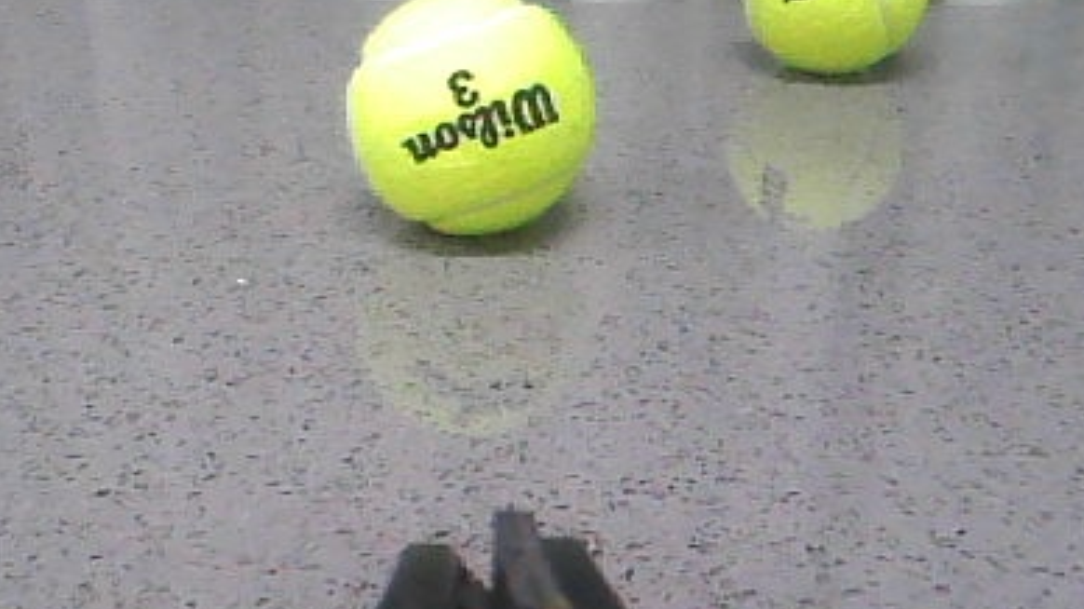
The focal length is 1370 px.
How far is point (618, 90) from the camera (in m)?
0.51
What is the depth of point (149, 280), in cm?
35.8
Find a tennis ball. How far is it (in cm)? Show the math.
Position in the image: (473, 87)
Endpoints: (347, 108), (593, 108)
Size in the image = 593 - 347 = 246 px
Actual size ~ 6.6 cm
Depth = focal length * actual size / size in the image = 1370 * 6.6 / 246 = 36.8 cm
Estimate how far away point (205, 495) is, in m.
0.27
